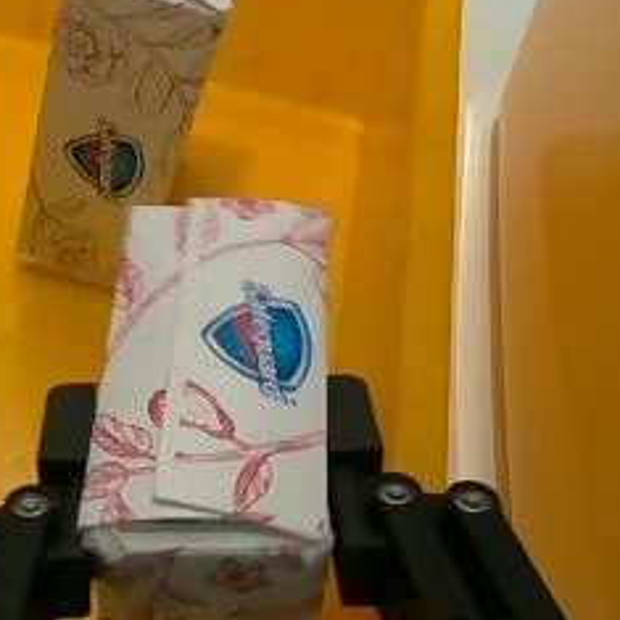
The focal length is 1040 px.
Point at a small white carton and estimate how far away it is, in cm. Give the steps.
Position in the image: (215, 397)
Opposite edges: (95, 416), (324, 414)
Size in the image = sqrt((324 - 95)^2 + (416 - 414)^2) = 229 px
Physical size ≈ 3.4 cm
Depth = focal length * physical size / size in the image = 1040 * 3.4 / 229 = 15.4 cm
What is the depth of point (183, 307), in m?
0.16
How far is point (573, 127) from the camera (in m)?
0.25
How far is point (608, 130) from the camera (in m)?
0.22
